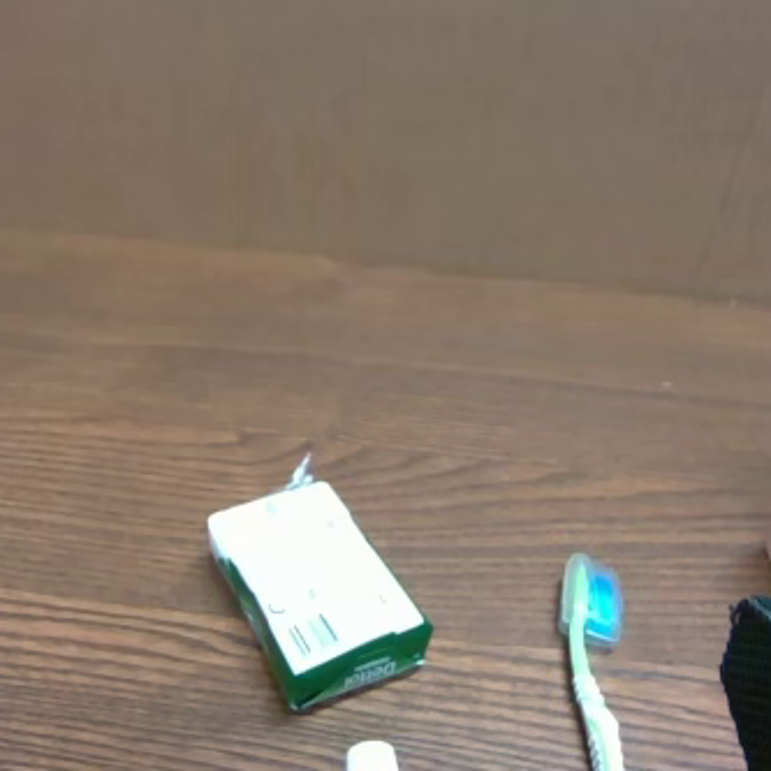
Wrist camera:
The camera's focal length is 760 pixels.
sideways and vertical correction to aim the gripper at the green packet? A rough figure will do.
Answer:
Slide 6 millimetres left and 133 millimetres down.
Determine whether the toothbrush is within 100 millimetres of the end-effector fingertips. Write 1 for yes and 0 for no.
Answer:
0
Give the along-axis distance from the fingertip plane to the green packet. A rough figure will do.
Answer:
About 126 millimetres.
